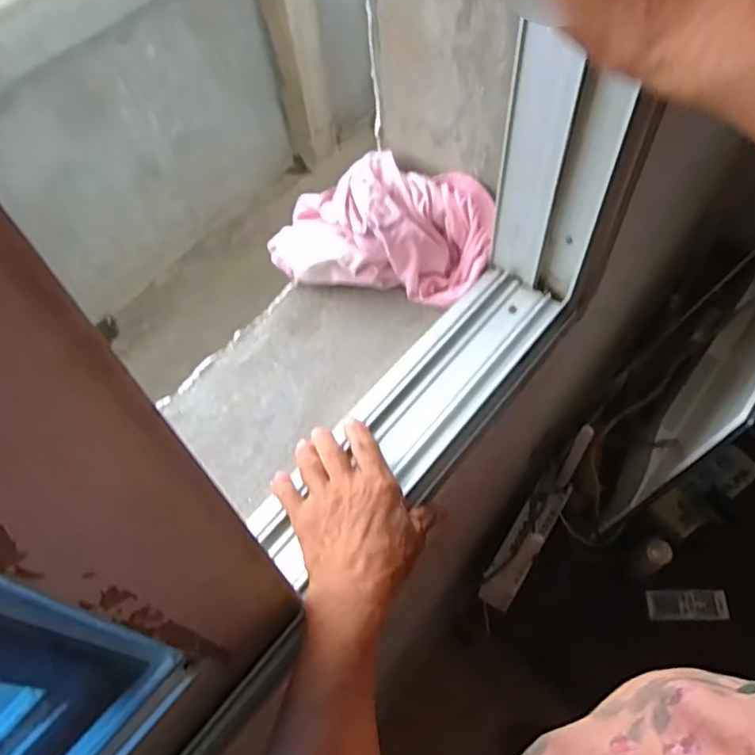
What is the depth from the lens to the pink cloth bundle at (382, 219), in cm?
59.6
